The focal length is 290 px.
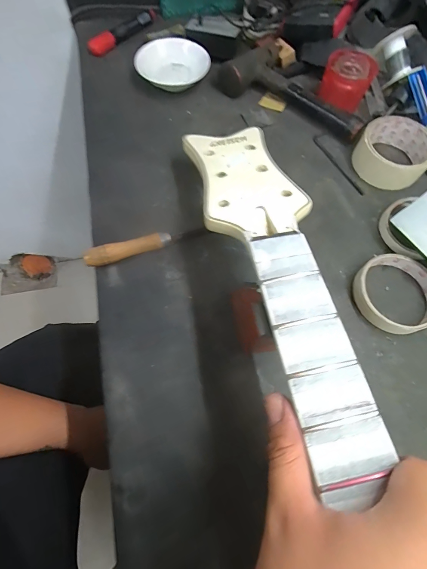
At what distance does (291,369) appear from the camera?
17.9cm

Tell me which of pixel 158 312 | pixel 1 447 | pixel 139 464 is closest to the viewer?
pixel 139 464

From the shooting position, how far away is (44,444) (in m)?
0.405

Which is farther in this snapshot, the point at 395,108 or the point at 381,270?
the point at 395,108

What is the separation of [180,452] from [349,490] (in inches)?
5.87

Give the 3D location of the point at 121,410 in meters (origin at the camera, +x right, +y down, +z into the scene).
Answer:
(-0.084, 0.114, 0.266)

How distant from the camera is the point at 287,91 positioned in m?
0.403

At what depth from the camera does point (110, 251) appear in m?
0.303

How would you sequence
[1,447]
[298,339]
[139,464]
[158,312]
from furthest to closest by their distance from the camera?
[1,447] → [158,312] → [139,464] → [298,339]

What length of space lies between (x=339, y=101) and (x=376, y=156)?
0.121m

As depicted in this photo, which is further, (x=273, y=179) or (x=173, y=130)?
(x=173, y=130)

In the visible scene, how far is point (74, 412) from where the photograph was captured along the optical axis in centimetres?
45.0

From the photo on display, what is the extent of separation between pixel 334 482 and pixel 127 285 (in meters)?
0.241

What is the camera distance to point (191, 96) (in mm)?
420

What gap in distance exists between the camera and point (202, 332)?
0.966 feet

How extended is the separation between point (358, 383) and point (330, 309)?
0.048m

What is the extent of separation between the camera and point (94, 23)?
495mm

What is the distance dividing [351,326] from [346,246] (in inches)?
3.73

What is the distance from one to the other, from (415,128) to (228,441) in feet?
1.406

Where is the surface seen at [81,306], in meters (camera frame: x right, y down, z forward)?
(-0.513, 0.083, 1.124)

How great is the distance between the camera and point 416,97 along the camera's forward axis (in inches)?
14.52

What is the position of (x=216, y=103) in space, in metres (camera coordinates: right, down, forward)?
(0.004, -0.266, 0.418)

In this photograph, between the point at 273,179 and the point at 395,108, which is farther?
the point at 395,108
